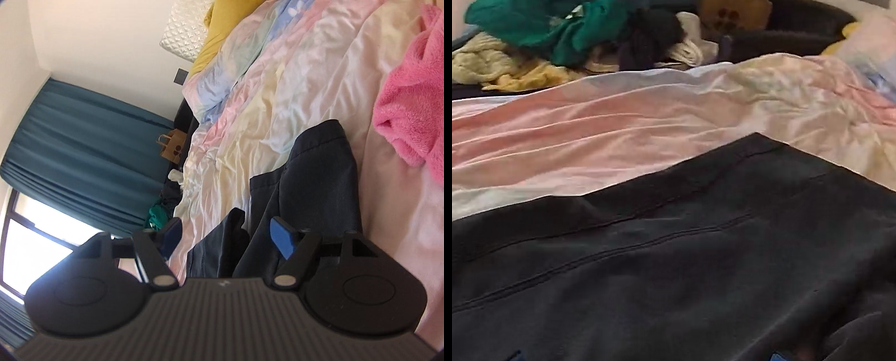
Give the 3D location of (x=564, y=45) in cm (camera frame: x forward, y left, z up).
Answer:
(141.9, 37.4, 48.4)

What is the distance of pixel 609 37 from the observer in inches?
55.08

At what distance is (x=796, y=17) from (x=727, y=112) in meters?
1.382

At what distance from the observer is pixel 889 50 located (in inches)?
42.87

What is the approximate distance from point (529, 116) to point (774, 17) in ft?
5.315

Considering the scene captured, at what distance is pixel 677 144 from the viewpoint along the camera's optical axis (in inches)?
25.27

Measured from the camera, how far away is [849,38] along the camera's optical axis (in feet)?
4.150

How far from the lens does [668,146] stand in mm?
634

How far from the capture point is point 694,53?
4.830ft

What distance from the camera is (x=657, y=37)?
1.475m

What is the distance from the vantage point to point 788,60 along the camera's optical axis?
3.516 ft

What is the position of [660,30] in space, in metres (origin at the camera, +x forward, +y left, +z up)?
(1.487, 0.044, 0.547)

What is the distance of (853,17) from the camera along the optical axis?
1709 millimetres

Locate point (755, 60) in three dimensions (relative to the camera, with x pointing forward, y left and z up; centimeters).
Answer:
(107.1, -21.2, 31.6)

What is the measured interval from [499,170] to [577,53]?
3.238 feet
